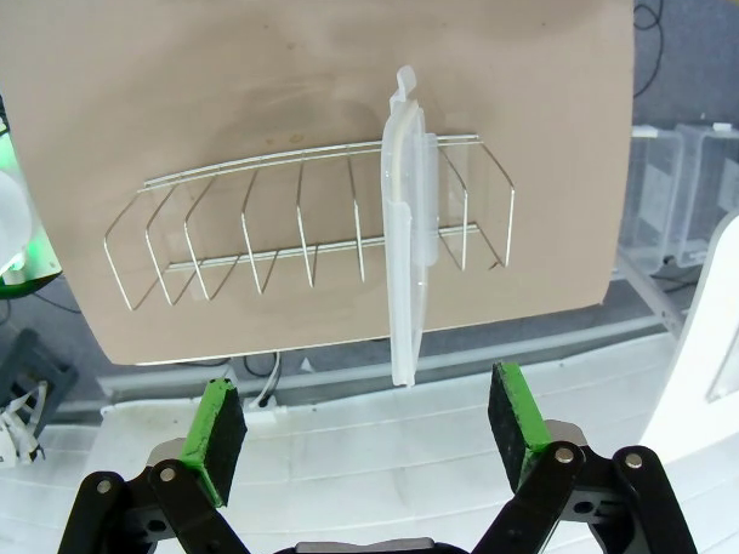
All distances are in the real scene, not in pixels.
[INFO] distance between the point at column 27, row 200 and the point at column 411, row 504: 1.27 m
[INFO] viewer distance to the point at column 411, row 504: 1.25 m
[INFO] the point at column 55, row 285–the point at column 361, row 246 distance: 1.57 m
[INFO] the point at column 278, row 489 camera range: 1.35 m
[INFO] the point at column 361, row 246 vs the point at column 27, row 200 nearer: The point at column 361, row 246
